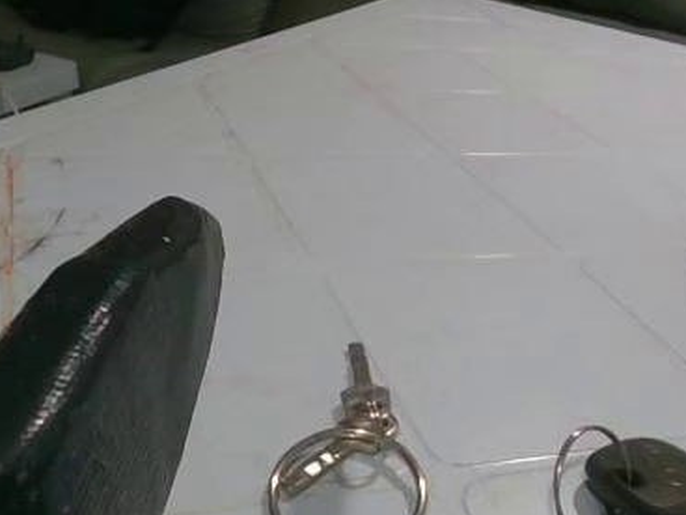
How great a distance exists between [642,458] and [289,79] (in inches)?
15.18

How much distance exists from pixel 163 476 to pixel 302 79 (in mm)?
476

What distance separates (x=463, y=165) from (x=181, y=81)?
0.664 ft

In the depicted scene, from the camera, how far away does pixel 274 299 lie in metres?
0.296

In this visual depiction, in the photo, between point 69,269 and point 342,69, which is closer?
point 69,269

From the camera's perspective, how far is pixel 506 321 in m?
0.296

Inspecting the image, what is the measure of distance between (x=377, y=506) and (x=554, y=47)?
1.967 ft

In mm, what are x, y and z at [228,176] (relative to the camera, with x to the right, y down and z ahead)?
(-58, -41, 387)

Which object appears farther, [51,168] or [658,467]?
[51,168]

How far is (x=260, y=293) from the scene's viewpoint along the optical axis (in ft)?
0.982

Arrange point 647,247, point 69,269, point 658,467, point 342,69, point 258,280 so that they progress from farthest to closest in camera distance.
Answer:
point 342,69 > point 647,247 > point 258,280 > point 658,467 > point 69,269

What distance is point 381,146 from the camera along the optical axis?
44.1cm

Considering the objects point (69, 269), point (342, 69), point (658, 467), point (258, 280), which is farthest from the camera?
point (342, 69)

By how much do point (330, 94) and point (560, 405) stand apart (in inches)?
12.38

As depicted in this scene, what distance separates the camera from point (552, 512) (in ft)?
0.711

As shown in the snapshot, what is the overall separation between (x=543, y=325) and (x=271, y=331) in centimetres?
10.6

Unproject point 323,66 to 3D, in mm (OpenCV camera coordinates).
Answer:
(-15, -144, 567)

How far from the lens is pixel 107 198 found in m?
0.353

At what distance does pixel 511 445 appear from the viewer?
0.238 metres

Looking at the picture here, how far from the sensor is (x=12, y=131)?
0.409 metres

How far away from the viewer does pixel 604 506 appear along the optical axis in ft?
0.703

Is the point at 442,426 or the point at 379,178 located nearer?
the point at 442,426

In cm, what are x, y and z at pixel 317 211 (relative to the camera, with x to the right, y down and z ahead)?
(-1.2, -2.2, 36.2)
